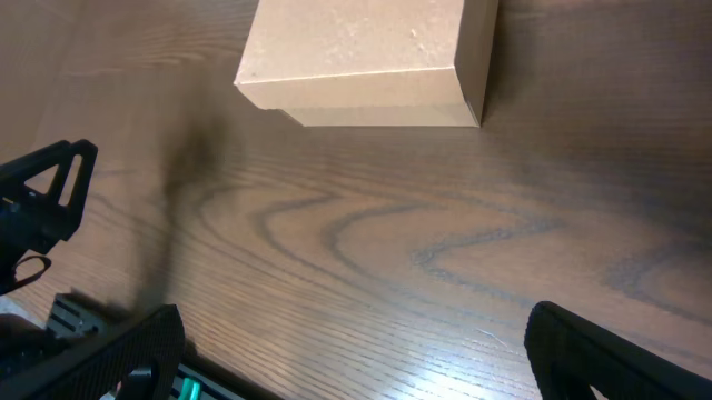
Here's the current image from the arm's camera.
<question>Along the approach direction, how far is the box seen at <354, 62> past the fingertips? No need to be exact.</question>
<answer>20 cm</answer>
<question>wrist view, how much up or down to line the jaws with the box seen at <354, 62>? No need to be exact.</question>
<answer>5 cm up</answer>
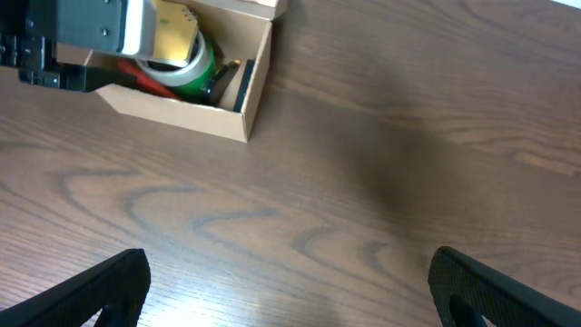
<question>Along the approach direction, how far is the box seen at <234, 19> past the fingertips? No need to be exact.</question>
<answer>35 cm</answer>
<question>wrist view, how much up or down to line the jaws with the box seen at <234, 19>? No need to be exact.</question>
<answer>8 cm up</answer>
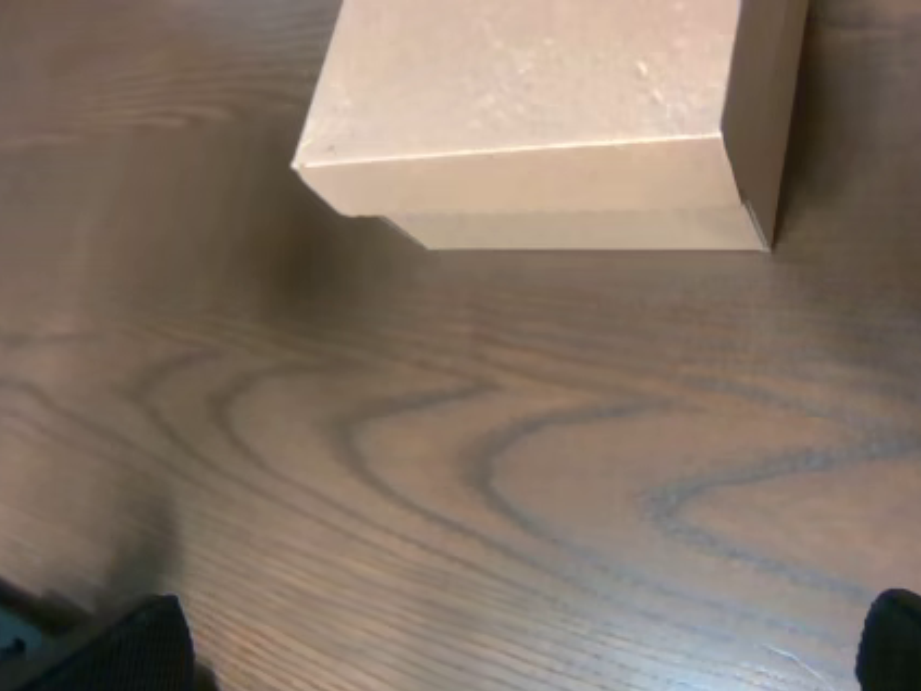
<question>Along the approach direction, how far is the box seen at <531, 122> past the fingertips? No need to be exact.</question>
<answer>21 cm</answer>
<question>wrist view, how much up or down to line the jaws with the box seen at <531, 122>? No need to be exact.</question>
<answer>5 cm up</answer>
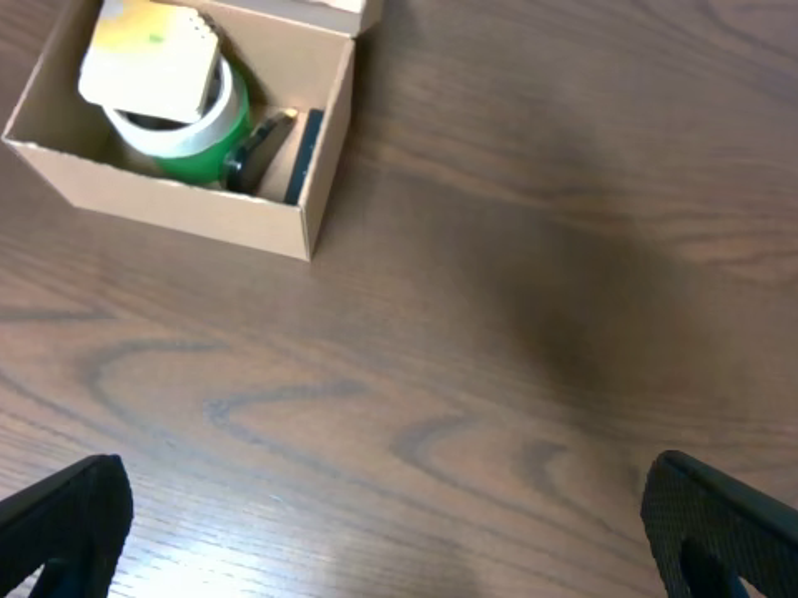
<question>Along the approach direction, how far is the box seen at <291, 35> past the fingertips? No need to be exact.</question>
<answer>35 cm</answer>
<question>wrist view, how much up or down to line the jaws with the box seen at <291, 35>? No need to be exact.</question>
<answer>8 cm up</answer>
